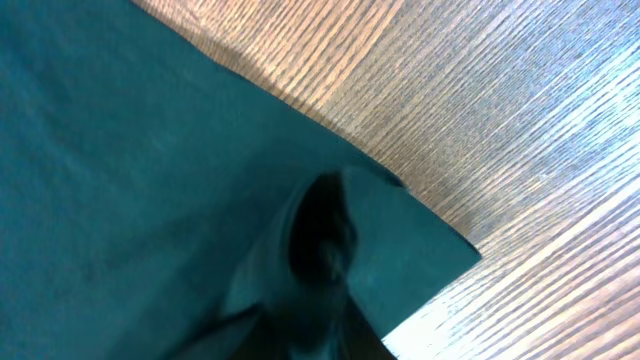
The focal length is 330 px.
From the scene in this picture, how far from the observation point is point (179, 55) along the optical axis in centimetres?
15.8

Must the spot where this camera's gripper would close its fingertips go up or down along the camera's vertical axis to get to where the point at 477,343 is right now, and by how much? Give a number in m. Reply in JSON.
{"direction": "down", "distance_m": 0.050}

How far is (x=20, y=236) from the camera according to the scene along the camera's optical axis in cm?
20.3

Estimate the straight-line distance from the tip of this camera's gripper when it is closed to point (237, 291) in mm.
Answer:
102

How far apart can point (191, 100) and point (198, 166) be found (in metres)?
0.033

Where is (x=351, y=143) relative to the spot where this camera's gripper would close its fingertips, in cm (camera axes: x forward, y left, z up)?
(5.9, -1.6, 5.2)

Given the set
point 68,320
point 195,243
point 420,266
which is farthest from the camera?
point 68,320

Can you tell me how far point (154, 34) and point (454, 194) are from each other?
16.3 centimetres

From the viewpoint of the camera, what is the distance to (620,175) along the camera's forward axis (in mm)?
136

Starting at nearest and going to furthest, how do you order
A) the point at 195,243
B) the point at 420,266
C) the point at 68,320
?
the point at 420,266, the point at 195,243, the point at 68,320

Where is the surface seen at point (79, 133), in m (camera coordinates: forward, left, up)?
(0.177, 0.131, 0.025)

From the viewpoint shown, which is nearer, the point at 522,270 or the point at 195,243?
the point at 522,270

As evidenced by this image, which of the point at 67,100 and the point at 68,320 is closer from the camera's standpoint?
the point at 67,100

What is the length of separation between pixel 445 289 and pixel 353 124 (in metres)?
0.094

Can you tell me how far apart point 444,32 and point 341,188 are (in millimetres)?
81

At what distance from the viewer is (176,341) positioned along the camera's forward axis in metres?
0.201

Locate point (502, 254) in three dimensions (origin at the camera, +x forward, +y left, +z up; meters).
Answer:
(0.152, -0.088, -0.036)

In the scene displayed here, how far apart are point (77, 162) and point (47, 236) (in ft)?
0.188

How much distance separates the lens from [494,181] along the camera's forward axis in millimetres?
146

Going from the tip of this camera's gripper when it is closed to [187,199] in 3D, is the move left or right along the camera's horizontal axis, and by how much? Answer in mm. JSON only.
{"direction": "left", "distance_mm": 70}

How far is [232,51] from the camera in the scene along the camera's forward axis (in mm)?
154

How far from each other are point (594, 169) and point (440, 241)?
0.071 metres

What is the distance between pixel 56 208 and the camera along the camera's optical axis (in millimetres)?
193

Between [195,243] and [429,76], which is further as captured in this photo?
[195,243]

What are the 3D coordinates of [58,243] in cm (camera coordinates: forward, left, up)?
(19.9, 16.0, -4.0)

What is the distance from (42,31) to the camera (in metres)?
0.166

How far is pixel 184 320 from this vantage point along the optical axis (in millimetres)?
195
